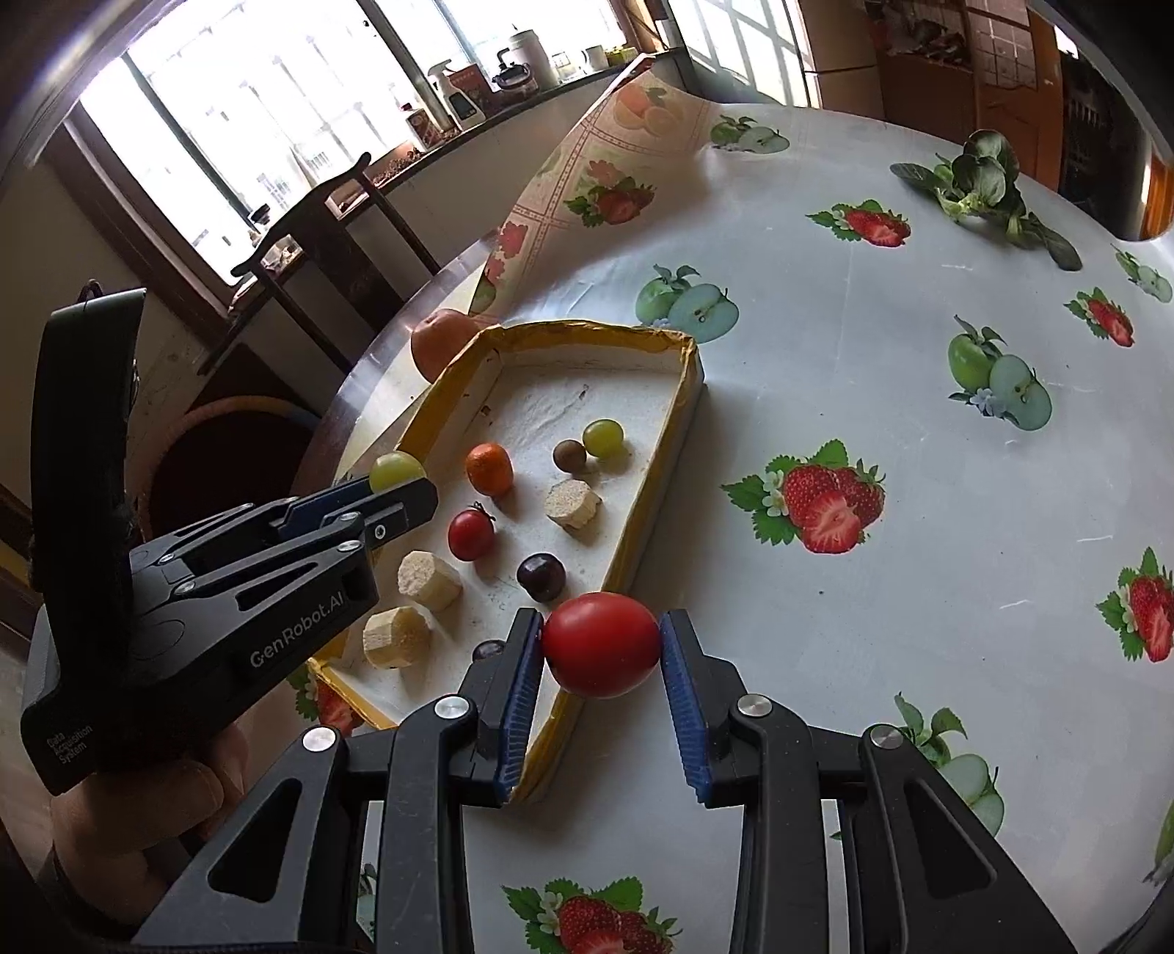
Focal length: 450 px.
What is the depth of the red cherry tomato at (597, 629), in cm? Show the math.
True size: about 2.9 cm
Edge pixels: (585, 593), (619, 695)
Apparent size = sqrt((619 - 585)^2 + (695 - 593)^2) = 108 px
Distance = focal length * true size / apparent size = 450 * 2.9 / 108 = 12.1 cm
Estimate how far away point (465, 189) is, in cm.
103.4
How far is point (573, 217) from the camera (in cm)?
40.9
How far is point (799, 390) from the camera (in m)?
0.27
